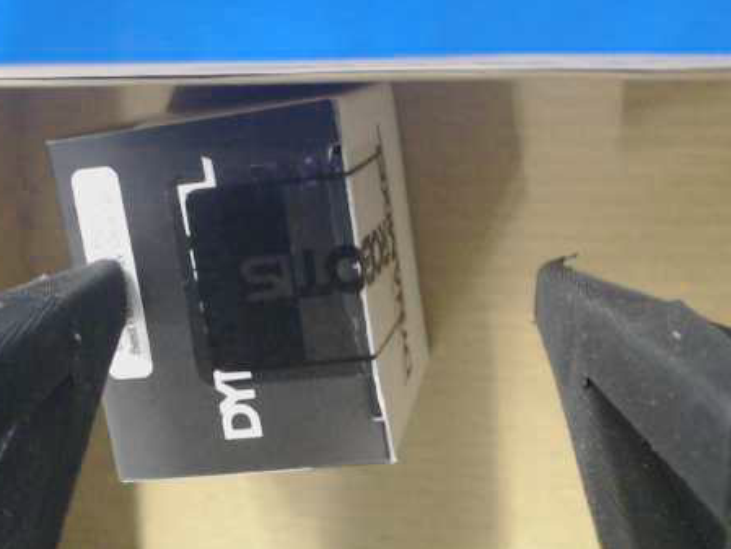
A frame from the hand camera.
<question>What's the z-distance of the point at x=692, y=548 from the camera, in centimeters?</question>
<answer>around 12.1 cm</answer>
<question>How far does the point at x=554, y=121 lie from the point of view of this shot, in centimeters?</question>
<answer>around 20.2 cm</answer>
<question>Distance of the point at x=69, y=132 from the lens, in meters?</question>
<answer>around 0.212 m</answer>
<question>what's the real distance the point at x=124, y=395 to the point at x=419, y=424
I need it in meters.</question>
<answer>around 0.079 m</answer>
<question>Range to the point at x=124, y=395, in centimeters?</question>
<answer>around 16.0 cm</answer>
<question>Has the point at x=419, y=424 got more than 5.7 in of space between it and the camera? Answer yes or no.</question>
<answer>yes</answer>
